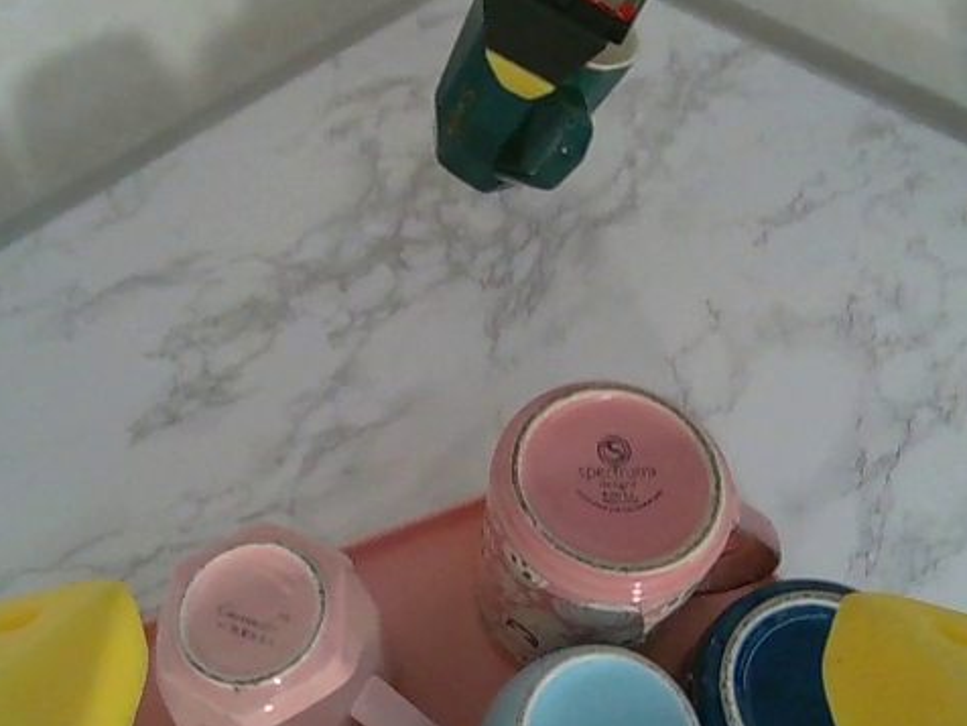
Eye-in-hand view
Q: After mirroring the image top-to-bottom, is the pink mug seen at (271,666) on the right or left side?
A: left
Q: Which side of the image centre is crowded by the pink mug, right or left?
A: left
